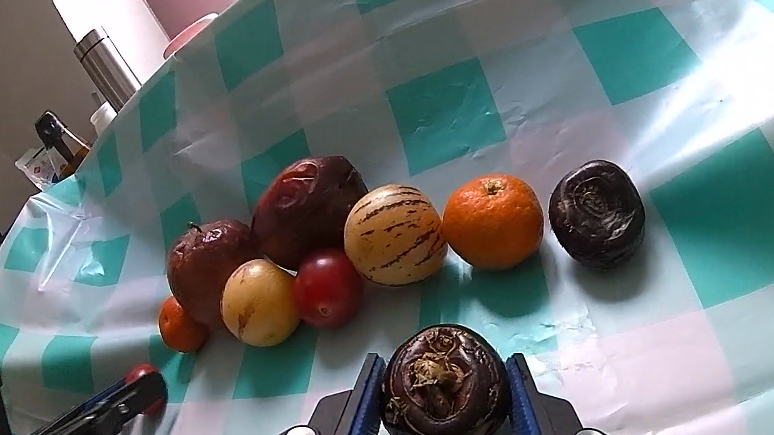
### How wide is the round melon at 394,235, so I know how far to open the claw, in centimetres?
about 4.2 cm

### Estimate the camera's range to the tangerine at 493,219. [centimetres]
about 14.5 cm

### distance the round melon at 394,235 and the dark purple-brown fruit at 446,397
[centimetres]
about 7.3 cm

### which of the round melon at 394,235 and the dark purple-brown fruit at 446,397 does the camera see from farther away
the round melon

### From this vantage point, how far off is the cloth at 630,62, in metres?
about 0.159 m

